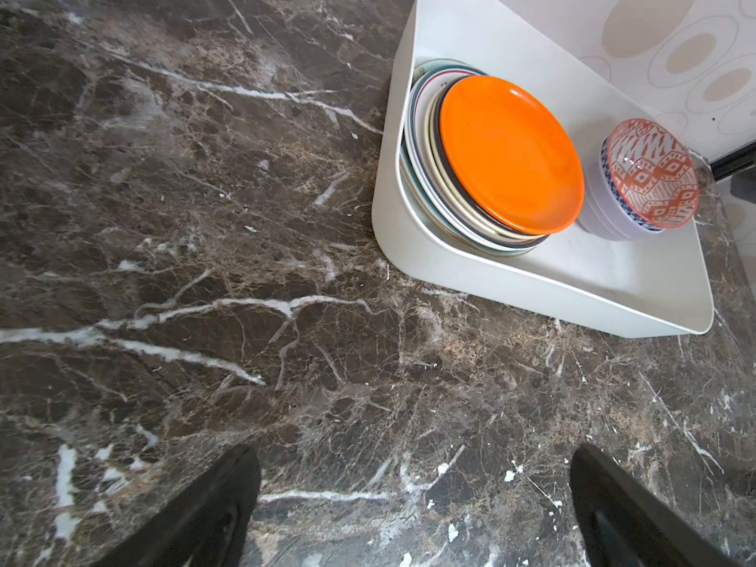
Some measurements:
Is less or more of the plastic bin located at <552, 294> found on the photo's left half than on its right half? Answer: Less.
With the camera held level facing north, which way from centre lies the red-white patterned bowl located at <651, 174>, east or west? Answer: East.
